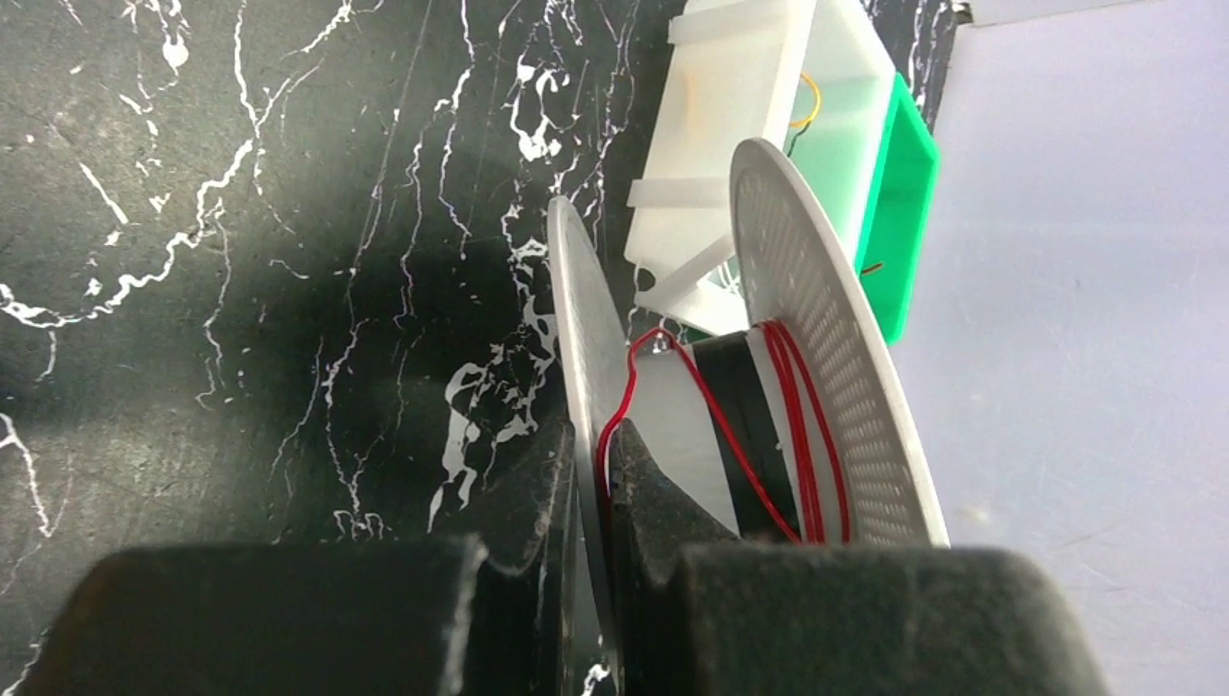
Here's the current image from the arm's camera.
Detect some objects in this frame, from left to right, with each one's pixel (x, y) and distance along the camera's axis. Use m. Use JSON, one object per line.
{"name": "white plastic bin", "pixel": [736, 67], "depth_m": 0.294}
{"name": "green plastic bin", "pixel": [903, 181], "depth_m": 0.457}

